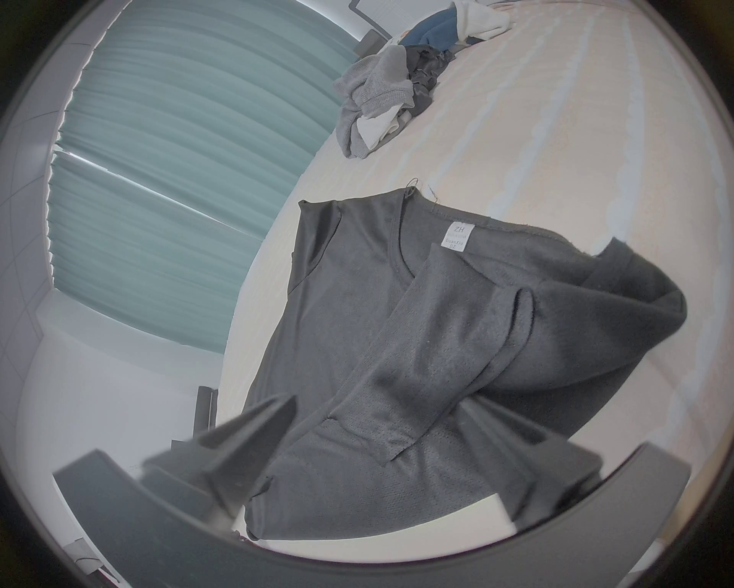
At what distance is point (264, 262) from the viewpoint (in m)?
0.788

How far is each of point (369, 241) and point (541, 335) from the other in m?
0.168

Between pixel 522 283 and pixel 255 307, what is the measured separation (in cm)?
67.9

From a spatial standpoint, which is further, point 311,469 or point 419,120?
point 419,120

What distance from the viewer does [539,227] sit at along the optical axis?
0.092 m

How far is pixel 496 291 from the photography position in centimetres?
9.3

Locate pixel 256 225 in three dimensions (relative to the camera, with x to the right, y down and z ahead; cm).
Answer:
(-88.4, -55.0, 141.2)

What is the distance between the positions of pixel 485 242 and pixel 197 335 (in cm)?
272.0

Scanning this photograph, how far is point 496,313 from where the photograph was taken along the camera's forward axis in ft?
0.279

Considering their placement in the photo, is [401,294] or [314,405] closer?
[401,294]

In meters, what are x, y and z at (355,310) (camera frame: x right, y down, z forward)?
(-0.011, 0.015, 0.190)

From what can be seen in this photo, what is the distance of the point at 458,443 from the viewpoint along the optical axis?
7.9 cm

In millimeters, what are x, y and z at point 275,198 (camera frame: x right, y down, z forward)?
(-691, -729, 1336)

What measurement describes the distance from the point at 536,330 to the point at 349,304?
15.8 cm

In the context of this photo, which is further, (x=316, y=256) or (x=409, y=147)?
(x=316, y=256)

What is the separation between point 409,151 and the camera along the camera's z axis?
0.734ft

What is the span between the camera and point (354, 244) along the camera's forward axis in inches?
9.05

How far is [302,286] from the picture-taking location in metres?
0.299

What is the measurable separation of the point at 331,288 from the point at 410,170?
16.9cm

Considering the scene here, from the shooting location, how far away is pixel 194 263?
138.5 centimetres

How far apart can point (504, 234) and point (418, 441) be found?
13.2cm

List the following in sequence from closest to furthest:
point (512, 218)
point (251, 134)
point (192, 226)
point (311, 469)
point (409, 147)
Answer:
point (512, 218) → point (311, 469) → point (409, 147) → point (251, 134) → point (192, 226)

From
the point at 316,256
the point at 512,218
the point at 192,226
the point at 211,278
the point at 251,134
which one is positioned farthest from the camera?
the point at 211,278
